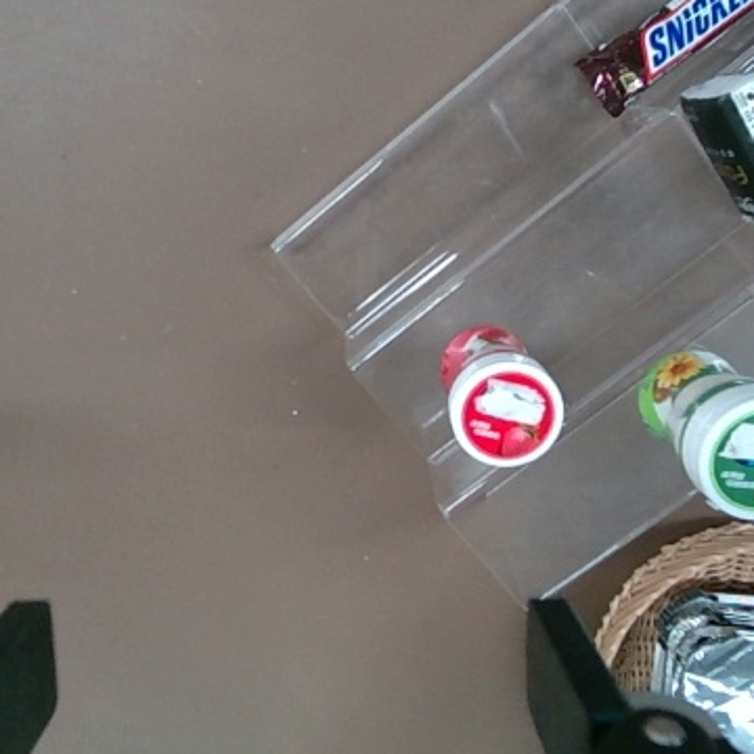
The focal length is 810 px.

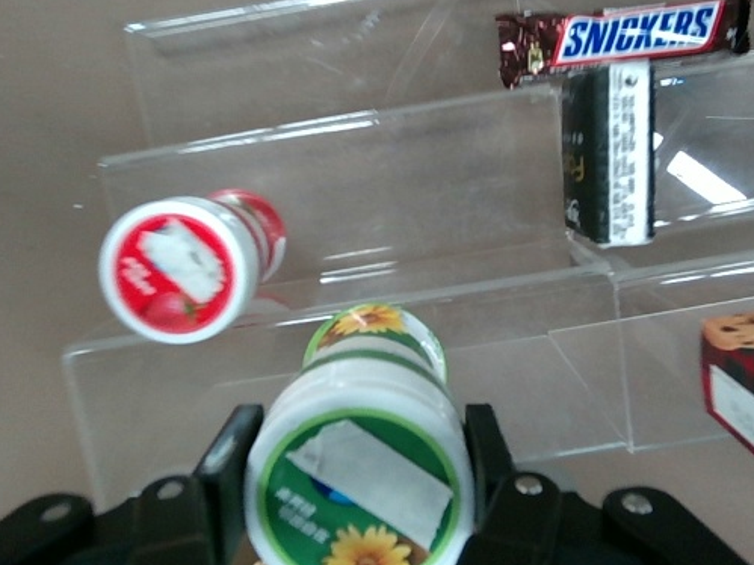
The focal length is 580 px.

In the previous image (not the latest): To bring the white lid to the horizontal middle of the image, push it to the left.
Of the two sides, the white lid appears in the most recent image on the left.
